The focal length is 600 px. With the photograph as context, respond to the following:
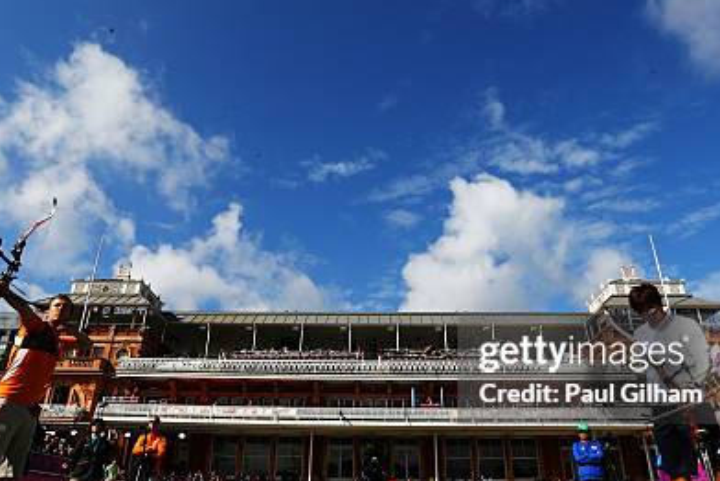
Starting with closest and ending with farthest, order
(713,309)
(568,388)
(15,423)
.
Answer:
(15,423) < (568,388) < (713,309)

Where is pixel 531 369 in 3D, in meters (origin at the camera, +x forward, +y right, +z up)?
(32.57, 9.31, -7.09)

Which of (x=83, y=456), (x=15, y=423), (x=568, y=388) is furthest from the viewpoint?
(x=568, y=388)

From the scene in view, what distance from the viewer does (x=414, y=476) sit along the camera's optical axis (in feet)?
105

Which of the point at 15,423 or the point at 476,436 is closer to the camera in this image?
the point at 15,423

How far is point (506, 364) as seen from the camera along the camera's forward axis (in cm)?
3309

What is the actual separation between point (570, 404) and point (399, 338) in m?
11.6

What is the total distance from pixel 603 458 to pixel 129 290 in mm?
35332

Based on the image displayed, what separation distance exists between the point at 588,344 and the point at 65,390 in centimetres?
3080

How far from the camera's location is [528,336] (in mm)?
36769

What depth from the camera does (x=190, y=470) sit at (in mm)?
32247

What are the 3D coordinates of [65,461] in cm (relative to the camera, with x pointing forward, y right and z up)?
(1826, -903, -681)

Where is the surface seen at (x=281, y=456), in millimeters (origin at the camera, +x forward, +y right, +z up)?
(32628, -4269, -11842)

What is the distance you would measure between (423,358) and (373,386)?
10.8 feet

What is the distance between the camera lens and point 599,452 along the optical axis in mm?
9388

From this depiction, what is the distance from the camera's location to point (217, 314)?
3909 centimetres

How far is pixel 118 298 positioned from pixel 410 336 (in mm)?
19164

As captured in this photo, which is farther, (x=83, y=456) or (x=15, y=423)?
(x=83, y=456)

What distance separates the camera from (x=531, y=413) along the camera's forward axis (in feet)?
98.6

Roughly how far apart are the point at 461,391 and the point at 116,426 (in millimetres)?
18748

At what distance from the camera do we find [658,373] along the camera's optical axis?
4862mm

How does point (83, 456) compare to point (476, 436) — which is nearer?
point (83, 456)

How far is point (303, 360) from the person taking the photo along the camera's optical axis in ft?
115
